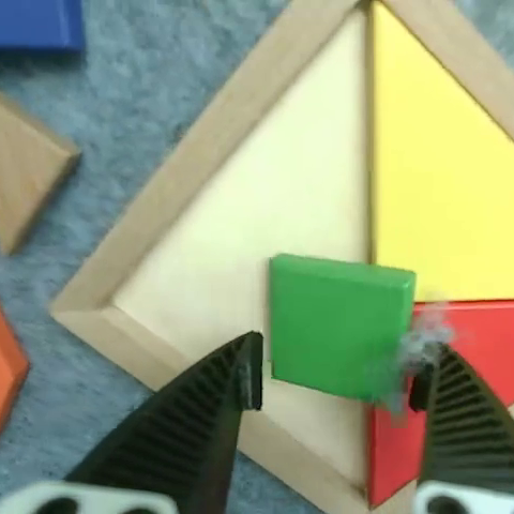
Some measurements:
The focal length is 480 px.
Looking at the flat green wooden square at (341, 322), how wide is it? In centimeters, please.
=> About 3.6 cm, judging by the image.
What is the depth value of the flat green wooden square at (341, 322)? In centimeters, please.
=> I'd estimate 11.9 cm.
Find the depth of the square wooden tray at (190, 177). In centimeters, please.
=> 11.4 cm, roughly.
